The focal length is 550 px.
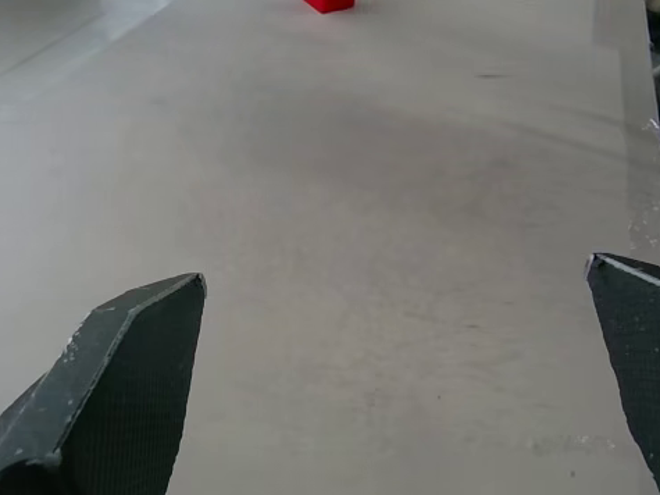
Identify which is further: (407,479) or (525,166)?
(525,166)

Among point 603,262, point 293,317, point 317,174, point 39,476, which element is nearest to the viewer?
point 39,476

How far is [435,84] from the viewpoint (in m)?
0.335

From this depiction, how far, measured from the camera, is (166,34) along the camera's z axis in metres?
0.360

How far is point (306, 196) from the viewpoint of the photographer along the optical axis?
0.248 m

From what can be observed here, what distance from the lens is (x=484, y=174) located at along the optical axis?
0.269 metres

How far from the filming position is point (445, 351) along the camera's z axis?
191 millimetres

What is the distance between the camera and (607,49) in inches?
15.40

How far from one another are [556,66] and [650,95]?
63mm

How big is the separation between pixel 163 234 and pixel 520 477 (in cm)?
16.1

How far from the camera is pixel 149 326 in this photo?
7.7 centimetres

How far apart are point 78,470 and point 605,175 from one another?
0.923 ft

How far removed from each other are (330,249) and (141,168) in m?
0.102

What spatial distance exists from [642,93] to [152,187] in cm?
30.7

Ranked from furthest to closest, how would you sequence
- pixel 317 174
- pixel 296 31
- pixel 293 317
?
1. pixel 296 31
2. pixel 317 174
3. pixel 293 317

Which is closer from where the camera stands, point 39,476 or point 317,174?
point 39,476

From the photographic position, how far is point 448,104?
0.317 m

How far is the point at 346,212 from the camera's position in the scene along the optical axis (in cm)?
24.2

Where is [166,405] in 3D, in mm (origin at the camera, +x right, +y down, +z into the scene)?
(-24, 23, 81)

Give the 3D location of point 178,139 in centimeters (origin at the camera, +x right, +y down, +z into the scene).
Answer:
(-7.5, -5.4, 27.7)

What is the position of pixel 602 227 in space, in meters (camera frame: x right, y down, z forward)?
(0.124, -0.009, 0.246)

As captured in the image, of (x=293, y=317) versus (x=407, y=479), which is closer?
(x=407, y=479)

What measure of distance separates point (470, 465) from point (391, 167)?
14.9cm
